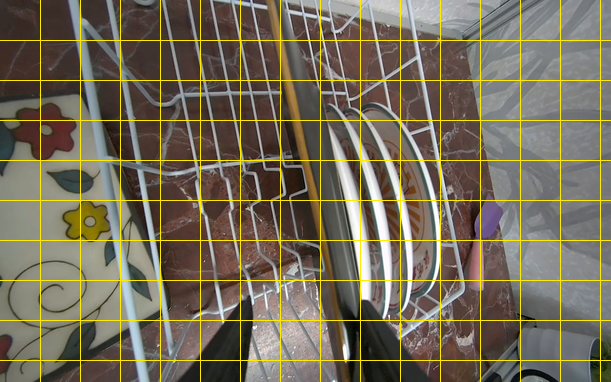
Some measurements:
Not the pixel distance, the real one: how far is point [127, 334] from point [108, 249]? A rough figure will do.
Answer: Roughly 0.08 m in a straight line.
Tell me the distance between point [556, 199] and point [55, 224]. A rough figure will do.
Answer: Looks like 0.87 m.
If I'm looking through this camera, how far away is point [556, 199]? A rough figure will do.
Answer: Its depth is about 0.50 m.
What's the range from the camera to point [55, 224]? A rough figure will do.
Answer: 0.19 m or so.
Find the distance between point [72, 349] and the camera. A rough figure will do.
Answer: It's 0.18 m away.
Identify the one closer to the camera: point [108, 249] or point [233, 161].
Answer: Pretty sure it's point [108, 249].
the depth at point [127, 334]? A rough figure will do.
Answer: About 0.20 m.
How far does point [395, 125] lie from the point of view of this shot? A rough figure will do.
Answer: 0.18 m or so.
